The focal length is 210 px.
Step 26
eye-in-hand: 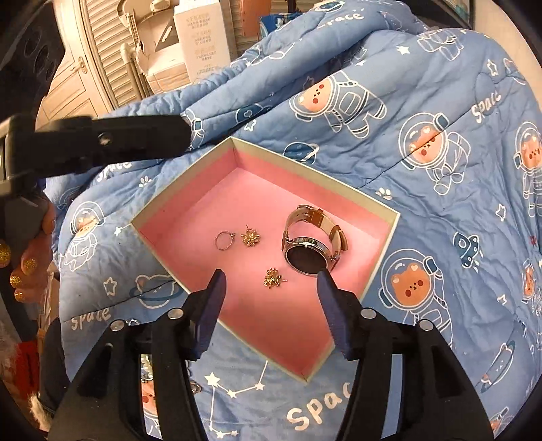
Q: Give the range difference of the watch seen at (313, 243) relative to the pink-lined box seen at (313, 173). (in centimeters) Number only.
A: -3.3
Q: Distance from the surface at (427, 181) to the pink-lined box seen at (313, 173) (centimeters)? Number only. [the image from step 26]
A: 15.0
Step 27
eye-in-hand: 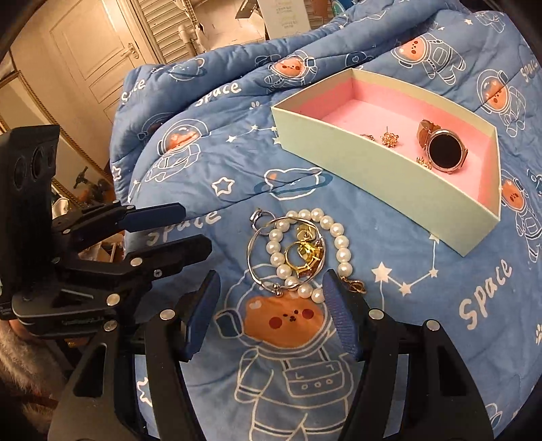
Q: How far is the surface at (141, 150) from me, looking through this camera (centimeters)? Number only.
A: 30.1
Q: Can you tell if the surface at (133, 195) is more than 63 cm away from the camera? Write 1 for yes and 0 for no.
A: 0
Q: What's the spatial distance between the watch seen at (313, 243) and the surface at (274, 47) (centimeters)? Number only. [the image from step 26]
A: 33.5
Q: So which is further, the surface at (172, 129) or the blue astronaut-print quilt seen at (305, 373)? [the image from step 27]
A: surface at (172, 129)
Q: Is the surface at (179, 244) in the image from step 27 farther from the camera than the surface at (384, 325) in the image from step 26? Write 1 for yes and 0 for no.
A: 1
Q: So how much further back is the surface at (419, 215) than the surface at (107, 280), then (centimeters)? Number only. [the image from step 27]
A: 4.1
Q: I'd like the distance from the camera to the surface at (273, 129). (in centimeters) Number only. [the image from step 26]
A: 25.4
